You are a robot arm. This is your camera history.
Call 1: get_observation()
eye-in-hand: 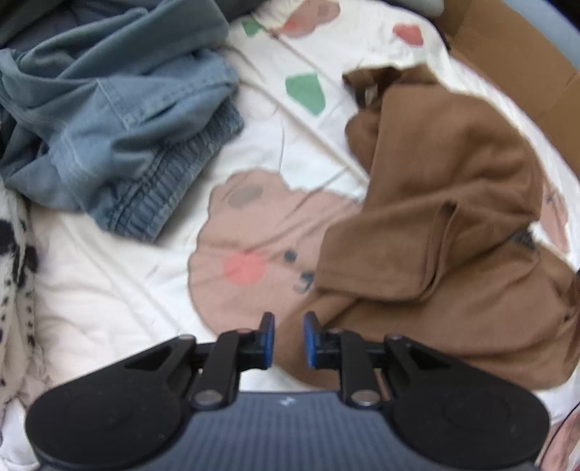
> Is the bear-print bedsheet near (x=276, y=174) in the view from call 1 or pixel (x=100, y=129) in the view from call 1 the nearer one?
Pixel (x=100, y=129) in the view from call 1
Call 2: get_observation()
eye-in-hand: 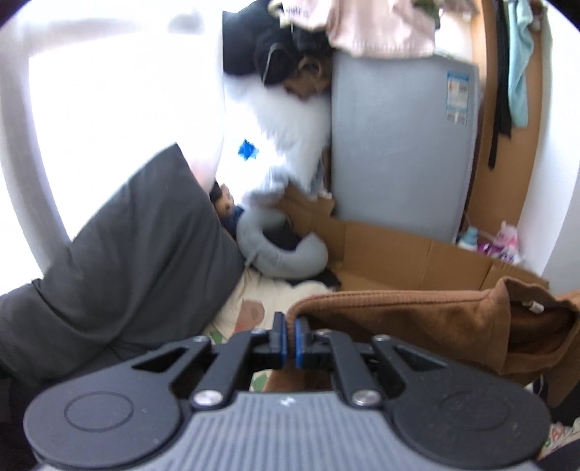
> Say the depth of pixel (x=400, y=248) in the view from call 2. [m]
Approximately 0.81 m
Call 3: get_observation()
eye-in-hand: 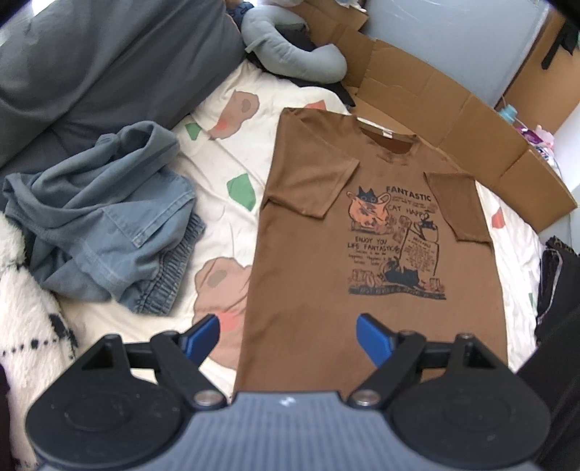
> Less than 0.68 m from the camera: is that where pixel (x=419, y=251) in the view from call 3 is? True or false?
True
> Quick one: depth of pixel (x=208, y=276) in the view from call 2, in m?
Approximately 0.66 m
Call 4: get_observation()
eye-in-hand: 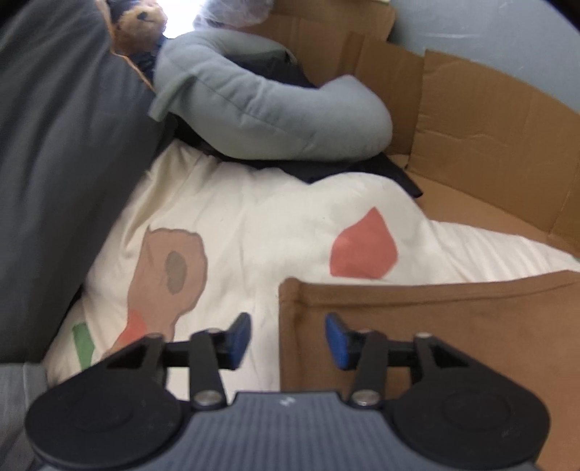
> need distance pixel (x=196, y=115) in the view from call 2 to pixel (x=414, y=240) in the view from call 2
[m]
Approximately 0.71 m
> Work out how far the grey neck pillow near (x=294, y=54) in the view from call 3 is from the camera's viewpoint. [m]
Approximately 0.48 m
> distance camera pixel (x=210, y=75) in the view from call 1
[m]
Approximately 0.23 m
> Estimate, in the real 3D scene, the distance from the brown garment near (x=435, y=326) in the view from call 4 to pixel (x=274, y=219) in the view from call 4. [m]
Approximately 0.15 m
